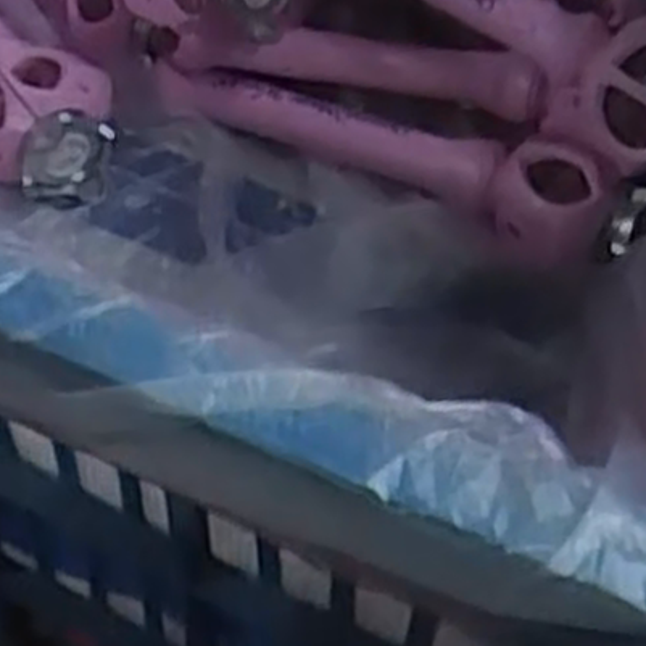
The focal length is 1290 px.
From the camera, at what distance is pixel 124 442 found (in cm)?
36.3

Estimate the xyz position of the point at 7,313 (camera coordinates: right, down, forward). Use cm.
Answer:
(-9.0, -0.3, 36.2)

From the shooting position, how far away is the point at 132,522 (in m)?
0.507

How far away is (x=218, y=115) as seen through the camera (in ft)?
2.983

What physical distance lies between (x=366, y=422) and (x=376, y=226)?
541 millimetres

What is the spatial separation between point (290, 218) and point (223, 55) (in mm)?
125

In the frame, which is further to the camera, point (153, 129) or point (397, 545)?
point (153, 129)

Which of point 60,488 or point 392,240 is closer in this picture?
point 60,488

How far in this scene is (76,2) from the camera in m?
0.913

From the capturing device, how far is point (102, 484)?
49.9cm

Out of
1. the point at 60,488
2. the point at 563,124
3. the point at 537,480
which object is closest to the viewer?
the point at 537,480

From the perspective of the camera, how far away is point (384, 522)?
34.2cm

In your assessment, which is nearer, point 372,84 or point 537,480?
point 537,480

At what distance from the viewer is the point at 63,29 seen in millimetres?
932

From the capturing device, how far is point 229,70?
0.898 meters

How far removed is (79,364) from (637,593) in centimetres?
15.5

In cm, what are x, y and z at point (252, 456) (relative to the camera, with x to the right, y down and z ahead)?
(-1.9, 3.6, 35.0)

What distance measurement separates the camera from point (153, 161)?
917 mm

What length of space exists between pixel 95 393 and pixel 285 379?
5.2cm

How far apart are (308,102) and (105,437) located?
0.563m

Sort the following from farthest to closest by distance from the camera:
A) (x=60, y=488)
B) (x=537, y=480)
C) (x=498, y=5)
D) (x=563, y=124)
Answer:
1. (x=563, y=124)
2. (x=498, y=5)
3. (x=60, y=488)
4. (x=537, y=480)

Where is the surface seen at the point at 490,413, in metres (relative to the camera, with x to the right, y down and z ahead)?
(0.044, 0.024, 0.345)

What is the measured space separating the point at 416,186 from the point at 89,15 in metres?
0.271
